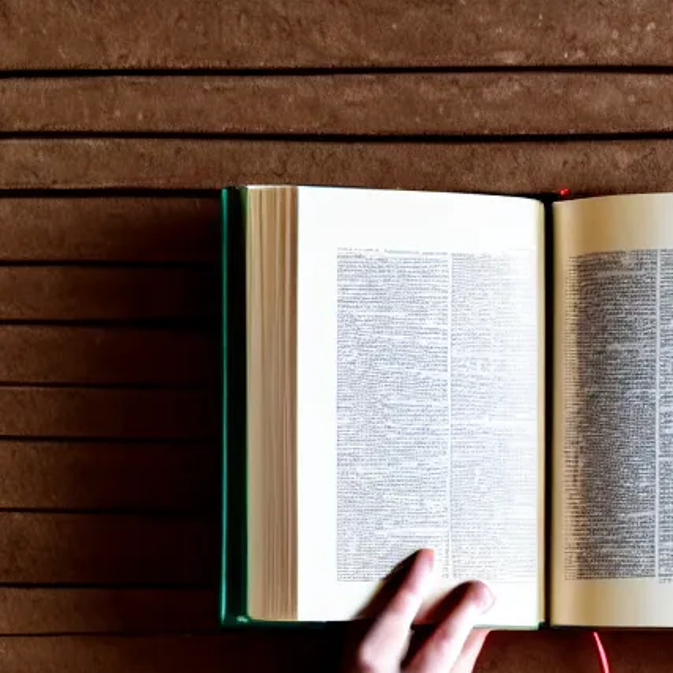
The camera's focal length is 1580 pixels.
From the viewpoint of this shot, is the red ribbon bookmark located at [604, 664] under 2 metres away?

Yes

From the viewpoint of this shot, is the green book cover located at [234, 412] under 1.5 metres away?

Yes

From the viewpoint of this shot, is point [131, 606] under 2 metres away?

Yes

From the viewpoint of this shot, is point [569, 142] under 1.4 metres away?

Yes

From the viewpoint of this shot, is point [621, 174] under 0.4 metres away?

No

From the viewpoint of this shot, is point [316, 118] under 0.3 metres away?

No

